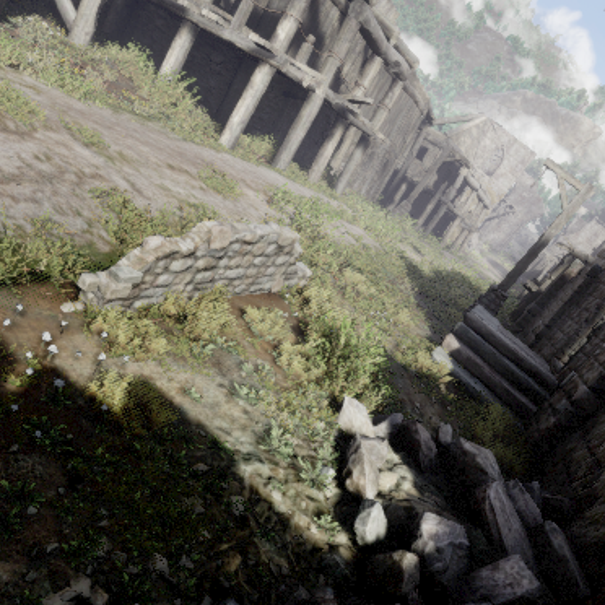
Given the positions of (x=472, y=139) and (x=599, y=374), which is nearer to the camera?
(x=599, y=374)

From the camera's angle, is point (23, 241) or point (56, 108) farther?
point (56, 108)

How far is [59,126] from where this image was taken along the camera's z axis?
7.56 m

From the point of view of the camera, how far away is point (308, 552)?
148 inches

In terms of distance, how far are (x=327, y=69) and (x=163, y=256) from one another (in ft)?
38.6

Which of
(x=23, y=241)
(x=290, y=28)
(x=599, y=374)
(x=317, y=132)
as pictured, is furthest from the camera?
(x=317, y=132)

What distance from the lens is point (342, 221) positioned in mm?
14386

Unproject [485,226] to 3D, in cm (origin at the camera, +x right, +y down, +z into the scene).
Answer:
(2518, -1019, 7040)

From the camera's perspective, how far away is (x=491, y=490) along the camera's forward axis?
14.7 feet

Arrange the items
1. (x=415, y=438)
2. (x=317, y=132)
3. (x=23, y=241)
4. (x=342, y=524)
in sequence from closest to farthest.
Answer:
(x=342, y=524)
(x=23, y=241)
(x=415, y=438)
(x=317, y=132)

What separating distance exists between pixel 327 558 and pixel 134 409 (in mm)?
1869

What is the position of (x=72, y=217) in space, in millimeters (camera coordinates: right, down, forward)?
(-2311, -838, 5651)

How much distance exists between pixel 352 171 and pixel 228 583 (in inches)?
703

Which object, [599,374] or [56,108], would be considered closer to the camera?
[599,374]

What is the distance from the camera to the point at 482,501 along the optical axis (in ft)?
14.5

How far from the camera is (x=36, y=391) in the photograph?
3765 millimetres

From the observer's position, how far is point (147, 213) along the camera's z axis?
6491 millimetres

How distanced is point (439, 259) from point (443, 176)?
15.7 meters

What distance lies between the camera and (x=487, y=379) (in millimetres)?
9334

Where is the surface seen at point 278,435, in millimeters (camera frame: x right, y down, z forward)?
(-205, 1219, 4692)

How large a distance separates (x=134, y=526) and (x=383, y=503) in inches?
82.4

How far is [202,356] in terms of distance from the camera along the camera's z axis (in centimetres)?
505

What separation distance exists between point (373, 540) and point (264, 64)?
1188 centimetres
